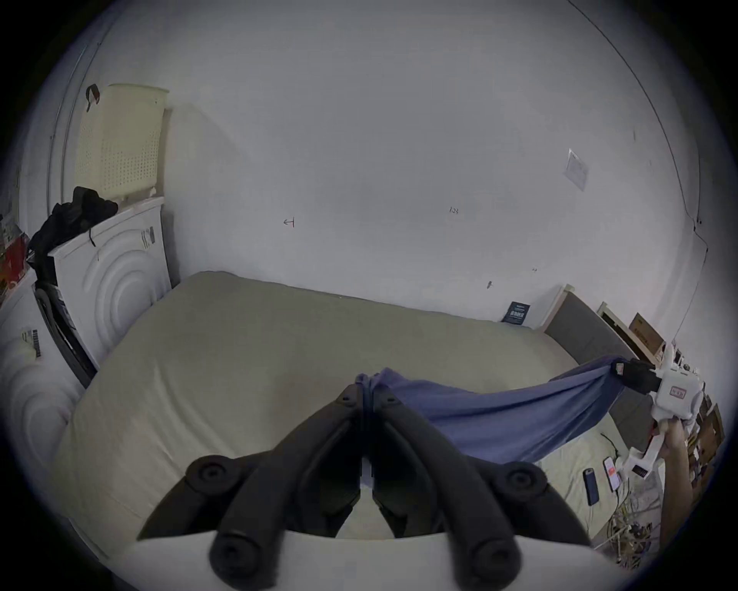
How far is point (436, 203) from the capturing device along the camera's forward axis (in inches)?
31.47

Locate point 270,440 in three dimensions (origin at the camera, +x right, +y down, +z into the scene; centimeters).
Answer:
(-20.8, 30.1, 36.1)

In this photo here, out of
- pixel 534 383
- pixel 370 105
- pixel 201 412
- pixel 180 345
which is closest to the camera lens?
pixel 201 412

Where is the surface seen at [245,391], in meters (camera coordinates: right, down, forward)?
(-0.299, 0.229, 0.441)

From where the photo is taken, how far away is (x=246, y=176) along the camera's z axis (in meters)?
0.693

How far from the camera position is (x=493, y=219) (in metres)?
0.834

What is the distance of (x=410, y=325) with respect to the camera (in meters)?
0.874

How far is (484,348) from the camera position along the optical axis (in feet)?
2.752

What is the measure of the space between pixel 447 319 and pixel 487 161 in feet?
2.409

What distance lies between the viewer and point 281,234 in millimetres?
835

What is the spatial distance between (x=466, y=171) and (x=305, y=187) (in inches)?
25.05

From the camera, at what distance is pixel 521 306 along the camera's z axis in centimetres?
109.4

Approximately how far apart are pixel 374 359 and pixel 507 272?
826 mm

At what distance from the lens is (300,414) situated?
439 mm

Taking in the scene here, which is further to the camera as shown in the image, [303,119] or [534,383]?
[534,383]

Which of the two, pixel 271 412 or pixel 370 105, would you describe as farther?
pixel 370 105

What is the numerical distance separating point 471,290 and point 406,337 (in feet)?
1.555

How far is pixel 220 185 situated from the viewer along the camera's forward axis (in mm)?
696

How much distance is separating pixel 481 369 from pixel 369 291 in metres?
0.577

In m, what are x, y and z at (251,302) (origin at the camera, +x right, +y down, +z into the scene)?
(-0.441, 0.023, 0.739)

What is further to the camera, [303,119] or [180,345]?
[303,119]

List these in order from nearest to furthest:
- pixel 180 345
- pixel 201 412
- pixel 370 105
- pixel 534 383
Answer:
pixel 201 412 → pixel 180 345 → pixel 370 105 → pixel 534 383

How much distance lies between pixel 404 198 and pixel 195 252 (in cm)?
99.7
